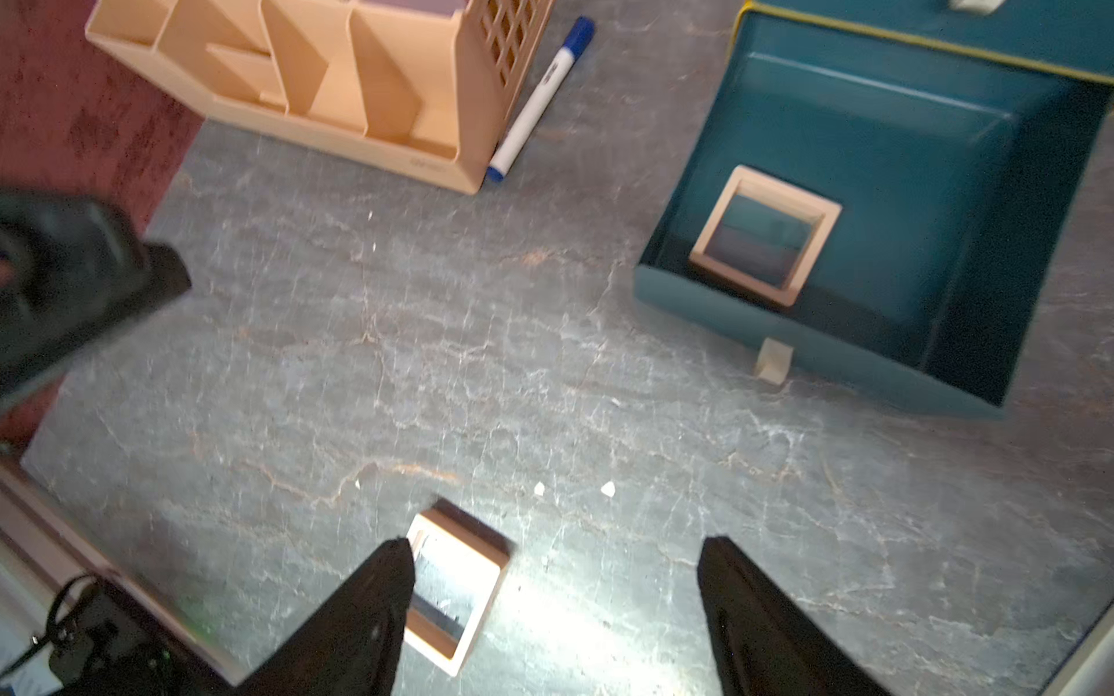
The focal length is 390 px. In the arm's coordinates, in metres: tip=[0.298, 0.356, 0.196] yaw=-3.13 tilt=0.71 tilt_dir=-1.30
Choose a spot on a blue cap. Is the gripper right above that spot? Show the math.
Blue cap: at (578, 39)
Spot straight below the gripper: (606, 480)
Gap right in the picture ≈ -0.015 m
Gap up in the picture ≈ 0.322 m
Picture right, in the arm's axes = (cos(yaw), sin(yaw)) = (cos(-3.13), sin(-3.13)) = (-1.000, -0.012)
Picture up, in the arm's axes = (-sin(yaw), cos(yaw)) = (0.012, -1.000)
Move = gap right × picture right + gap up × picture up = -0.015 × (-1.000, -0.012) + 0.322 × (0.012, -1.000) = (0.019, -0.322) m
Target = tip + move = (0.298, 0.356) + (0.019, -0.322) = (0.317, 0.034) m
Length of the move = √(0.019² + (-0.322)²) = 0.323 m
Lined up (within 0.02 m)? 0.323 ≥ 0.02, so no
